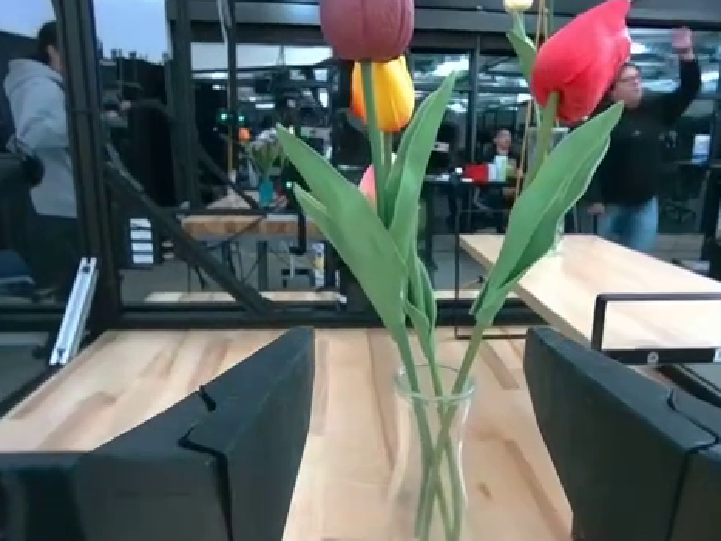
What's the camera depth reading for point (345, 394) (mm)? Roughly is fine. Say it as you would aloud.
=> five hundred fifty millimetres
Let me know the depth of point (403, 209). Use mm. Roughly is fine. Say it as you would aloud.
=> two hundred thirty-nine millimetres
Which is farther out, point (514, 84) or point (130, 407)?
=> point (514, 84)
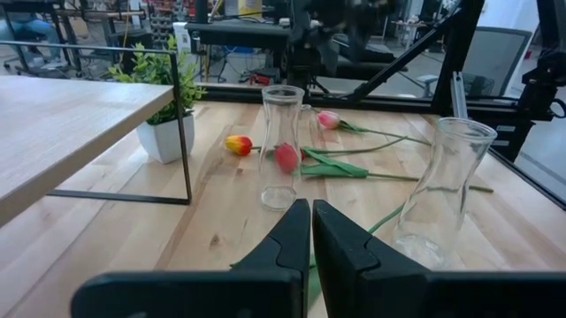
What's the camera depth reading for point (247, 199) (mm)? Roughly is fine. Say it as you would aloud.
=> three hundred seventy-four millimetres
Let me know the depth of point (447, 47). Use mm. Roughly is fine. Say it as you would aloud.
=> six hundred fifty-one millimetres
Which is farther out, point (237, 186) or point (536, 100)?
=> point (536, 100)
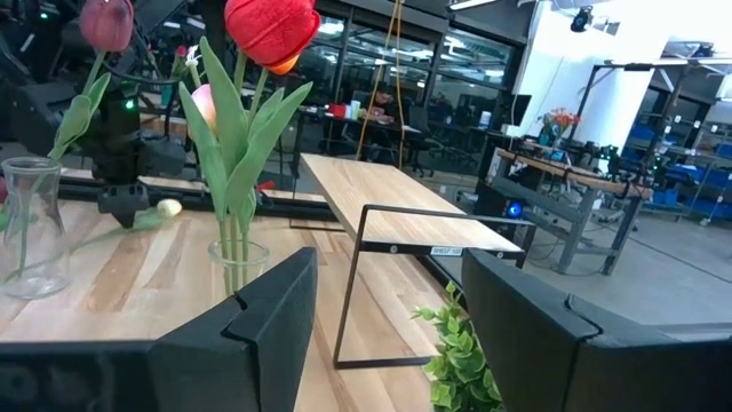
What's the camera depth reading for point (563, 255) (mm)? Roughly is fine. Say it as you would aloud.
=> three thousand forty-two millimetres
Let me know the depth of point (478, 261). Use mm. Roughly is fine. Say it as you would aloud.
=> ninety-five millimetres
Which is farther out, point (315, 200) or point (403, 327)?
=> point (315, 200)
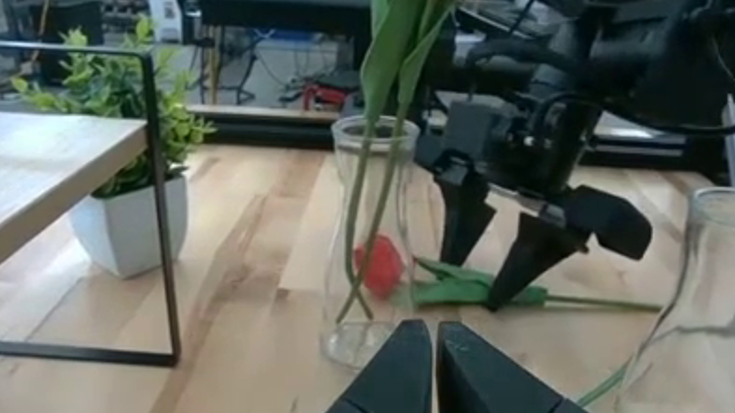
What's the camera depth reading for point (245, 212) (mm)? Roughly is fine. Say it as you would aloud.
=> five hundred sixty-two millimetres
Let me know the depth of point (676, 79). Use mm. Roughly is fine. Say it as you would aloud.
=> three hundred fifty millimetres
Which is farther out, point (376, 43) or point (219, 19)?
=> point (219, 19)
